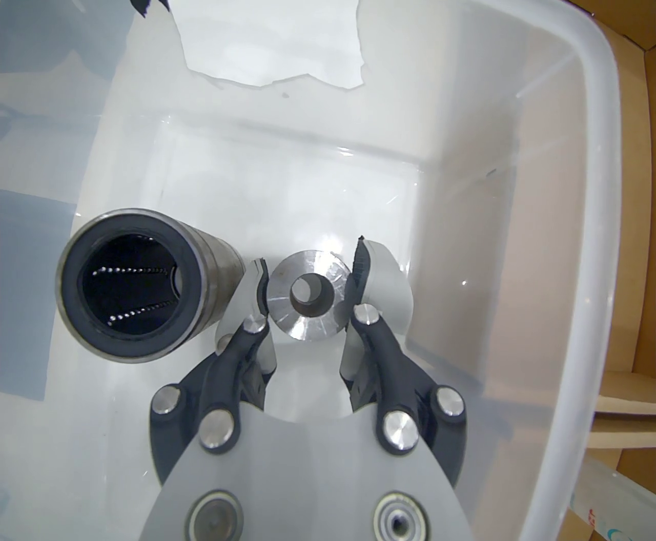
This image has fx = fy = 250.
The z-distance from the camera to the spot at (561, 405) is 6 centimetres.
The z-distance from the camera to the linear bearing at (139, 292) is 10 centimetres.
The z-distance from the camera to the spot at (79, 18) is 8 centimetres.
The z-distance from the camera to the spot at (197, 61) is 15 centimetres.
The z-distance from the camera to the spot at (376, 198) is 16 centimetres.
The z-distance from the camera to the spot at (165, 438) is 6 centimetres.
